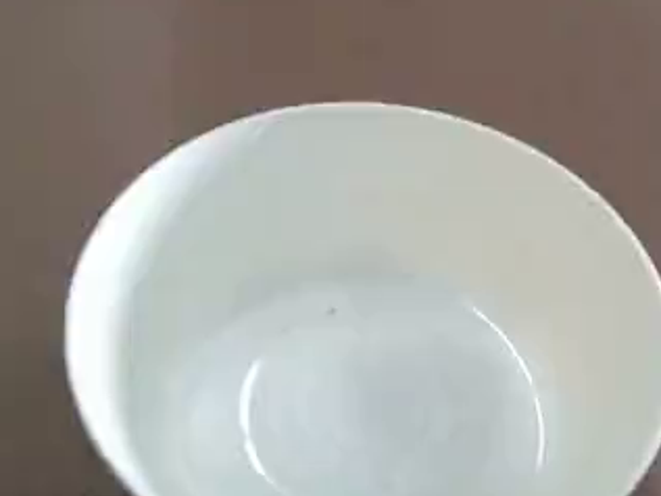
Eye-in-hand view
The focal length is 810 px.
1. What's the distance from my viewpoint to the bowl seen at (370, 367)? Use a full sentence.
Relative to the camera, the bowl seen at (370, 367) sits at a depth of 20.0cm.
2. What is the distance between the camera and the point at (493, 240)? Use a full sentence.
The estimated depth of the point at (493, 240) from the camera is 20.4cm.
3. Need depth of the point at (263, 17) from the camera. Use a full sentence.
From where the picture was taken, the point at (263, 17) is about 30.3cm away.
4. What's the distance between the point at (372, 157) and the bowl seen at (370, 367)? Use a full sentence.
The point at (372, 157) and the bowl seen at (370, 367) sit about 5.3cm from each other.
